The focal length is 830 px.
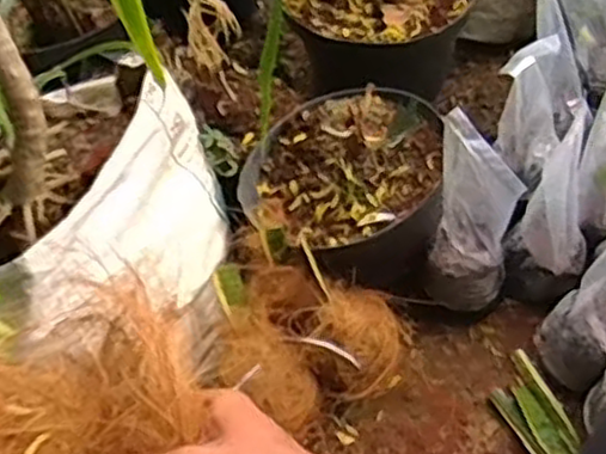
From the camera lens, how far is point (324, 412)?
2.932 feet

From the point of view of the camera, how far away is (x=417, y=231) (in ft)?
2.935

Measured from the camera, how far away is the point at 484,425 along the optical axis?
2.828 feet

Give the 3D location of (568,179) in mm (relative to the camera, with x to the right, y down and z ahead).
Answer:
(274, -49, 823)

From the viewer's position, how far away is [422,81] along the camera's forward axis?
1.245 metres

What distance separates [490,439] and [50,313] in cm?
44.1

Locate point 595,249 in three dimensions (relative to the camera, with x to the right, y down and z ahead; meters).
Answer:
(0.336, 0.026, 0.911)

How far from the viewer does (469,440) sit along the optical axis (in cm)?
85.8

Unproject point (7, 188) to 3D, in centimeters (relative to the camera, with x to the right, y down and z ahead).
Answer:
(-25.8, -3.5, 81.5)

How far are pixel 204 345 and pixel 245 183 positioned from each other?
0.208 metres

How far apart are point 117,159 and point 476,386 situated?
0.434m

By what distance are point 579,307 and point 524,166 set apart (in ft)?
0.645

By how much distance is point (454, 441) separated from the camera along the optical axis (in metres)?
0.860

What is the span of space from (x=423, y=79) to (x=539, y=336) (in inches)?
20.16

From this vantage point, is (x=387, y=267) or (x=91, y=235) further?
(x=387, y=267)

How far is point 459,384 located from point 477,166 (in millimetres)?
250

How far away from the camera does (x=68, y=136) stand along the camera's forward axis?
38.27 inches

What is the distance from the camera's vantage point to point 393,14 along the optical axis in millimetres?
1089

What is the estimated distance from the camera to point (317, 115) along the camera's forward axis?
3.295ft
